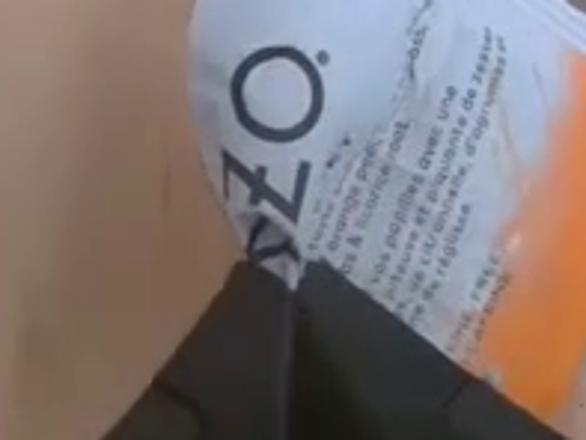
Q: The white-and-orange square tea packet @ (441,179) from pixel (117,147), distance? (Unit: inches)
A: 2.2 inches
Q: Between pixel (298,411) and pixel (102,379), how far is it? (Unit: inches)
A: 2.7 inches
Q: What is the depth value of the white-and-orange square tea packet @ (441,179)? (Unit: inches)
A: 4.7 inches
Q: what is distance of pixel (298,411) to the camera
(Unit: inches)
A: 3.4 inches
